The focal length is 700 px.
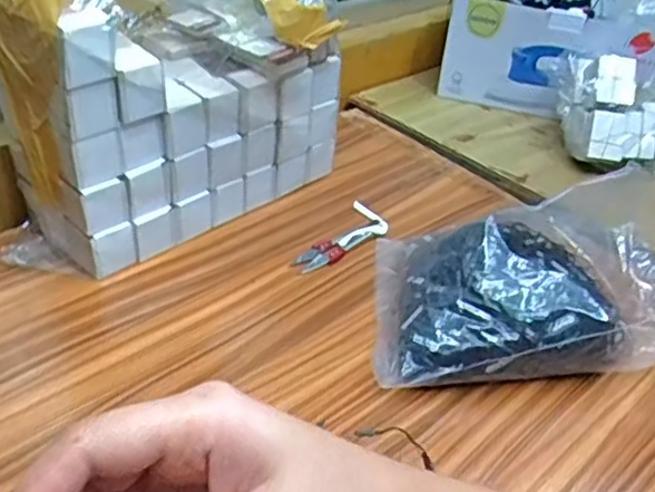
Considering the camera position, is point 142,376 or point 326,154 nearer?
point 142,376

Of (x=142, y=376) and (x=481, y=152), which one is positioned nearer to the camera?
(x=142, y=376)

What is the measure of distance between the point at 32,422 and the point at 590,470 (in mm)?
381

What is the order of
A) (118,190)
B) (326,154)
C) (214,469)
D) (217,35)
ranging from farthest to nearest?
(326,154) > (217,35) > (118,190) > (214,469)

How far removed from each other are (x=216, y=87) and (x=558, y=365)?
1.160 feet

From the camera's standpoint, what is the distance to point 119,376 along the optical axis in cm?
51.6

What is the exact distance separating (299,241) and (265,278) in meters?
0.064

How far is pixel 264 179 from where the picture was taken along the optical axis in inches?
26.79

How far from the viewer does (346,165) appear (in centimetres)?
77.1

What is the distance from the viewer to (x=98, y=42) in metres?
0.485

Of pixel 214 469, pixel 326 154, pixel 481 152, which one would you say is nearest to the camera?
pixel 214 469

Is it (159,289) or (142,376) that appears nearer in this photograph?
(142,376)

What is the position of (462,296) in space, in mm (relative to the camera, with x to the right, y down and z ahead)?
(101, 37, 522)

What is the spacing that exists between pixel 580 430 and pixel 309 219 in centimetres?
31.7

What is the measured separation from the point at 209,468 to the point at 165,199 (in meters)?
0.425

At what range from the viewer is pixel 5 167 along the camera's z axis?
2.069 feet

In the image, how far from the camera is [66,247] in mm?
604

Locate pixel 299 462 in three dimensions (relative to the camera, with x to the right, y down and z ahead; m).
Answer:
(-0.008, 0.064, 0.208)

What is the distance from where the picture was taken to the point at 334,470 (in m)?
0.214

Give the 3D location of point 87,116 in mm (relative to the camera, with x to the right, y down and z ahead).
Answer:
(-175, -94, 517)

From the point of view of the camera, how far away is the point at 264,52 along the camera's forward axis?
24.07 inches

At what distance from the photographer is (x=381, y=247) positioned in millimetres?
657

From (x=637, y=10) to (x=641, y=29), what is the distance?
0.022 m
